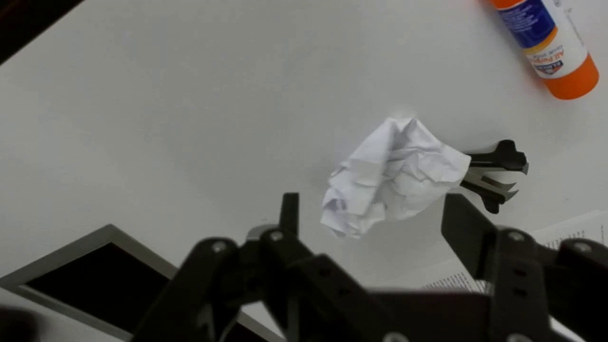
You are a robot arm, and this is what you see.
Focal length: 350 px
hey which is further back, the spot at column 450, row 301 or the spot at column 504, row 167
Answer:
The spot at column 504, row 167 is the farther one.
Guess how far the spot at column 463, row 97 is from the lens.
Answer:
Somewhere near 23.9 centimeters.
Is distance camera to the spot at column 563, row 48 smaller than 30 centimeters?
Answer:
Yes.
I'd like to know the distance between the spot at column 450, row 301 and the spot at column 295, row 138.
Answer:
Around 17.8 centimeters, point to point.
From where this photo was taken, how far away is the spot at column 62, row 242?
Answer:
The depth is 31.3 centimeters.
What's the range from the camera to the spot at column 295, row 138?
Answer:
25.3 centimeters or so.
